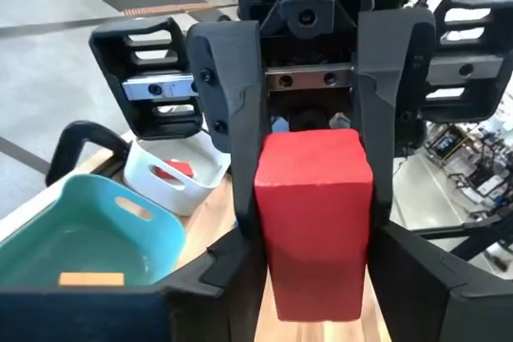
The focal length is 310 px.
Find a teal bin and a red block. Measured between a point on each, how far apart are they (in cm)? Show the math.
Teal bin: at (94, 234), depth ~ 38.0 cm
Red block: at (313, 175), depth ~ 8.7 cm
Difference in the image plane ~ 26.5 cm
Depth difference = 38.0 - 8.7 = 29.3 cm
Distance = sqrt(difference in the image plane**2 + depth difference**2) = sqrt(26.5**2 + 29.3**2) = 39.5 cm
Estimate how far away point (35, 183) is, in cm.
127.1
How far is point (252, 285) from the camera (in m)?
0.075
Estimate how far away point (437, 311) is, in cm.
6.4
